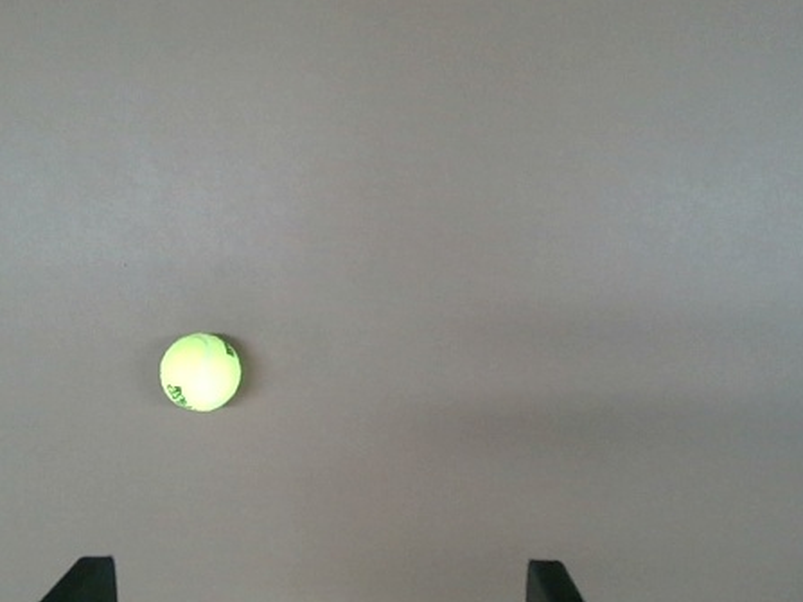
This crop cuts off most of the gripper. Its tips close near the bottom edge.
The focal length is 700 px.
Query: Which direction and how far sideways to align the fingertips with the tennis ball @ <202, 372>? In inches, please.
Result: 5.1 inches to the left
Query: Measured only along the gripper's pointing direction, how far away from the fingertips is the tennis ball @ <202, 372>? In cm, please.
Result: 42.9 centimeters
